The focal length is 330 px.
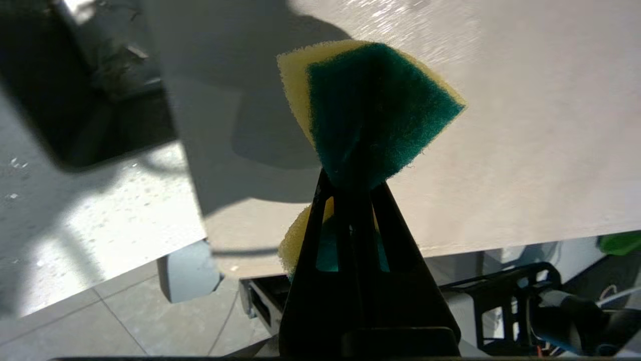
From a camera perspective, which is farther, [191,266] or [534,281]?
[191,266]

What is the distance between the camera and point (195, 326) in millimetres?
1280

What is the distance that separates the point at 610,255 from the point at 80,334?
1.598 metres

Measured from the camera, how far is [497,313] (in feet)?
1.748

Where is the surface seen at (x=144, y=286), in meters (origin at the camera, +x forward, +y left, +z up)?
(1.160, 0.633, -0.369)

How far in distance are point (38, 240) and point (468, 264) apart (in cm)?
68.3

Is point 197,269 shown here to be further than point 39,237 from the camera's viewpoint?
Yes

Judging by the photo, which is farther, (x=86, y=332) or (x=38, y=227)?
(x=86, y=332)

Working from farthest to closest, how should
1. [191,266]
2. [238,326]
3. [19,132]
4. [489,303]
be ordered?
[238,326], [191,266], [489,303], [19,132]

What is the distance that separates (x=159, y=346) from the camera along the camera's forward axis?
4.073 ft

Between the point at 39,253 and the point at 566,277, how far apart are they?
908 mm

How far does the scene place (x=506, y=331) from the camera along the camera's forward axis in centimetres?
54.5

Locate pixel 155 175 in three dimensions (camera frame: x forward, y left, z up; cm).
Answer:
(27.6, 14.1, 0.7)

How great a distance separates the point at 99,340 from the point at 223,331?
43.2cm

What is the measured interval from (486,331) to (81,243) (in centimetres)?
56.7

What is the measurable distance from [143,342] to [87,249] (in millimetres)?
1179

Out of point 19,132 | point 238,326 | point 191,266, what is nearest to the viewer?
point 19,132

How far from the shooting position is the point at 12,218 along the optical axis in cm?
24.6

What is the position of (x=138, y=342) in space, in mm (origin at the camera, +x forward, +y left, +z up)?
(1205, 683, -593)

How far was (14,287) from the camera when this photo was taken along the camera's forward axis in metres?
0.263

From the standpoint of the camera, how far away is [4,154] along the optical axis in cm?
23.1

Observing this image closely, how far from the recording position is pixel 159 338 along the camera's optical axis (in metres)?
1.235

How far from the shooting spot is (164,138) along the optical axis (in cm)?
27.0
